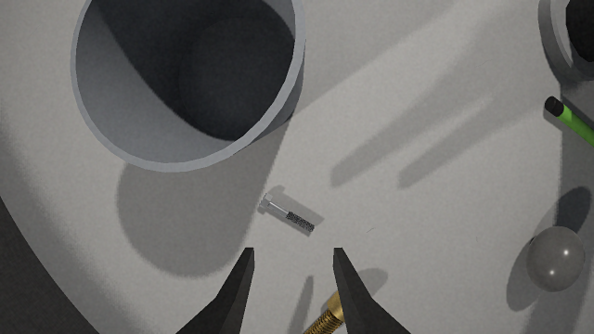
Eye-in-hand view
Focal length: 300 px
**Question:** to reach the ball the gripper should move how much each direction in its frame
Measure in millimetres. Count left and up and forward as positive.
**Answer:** (-199, -21, -3)

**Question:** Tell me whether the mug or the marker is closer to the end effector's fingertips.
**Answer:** mug

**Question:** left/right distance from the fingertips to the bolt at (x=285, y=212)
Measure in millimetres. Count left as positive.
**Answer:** 6

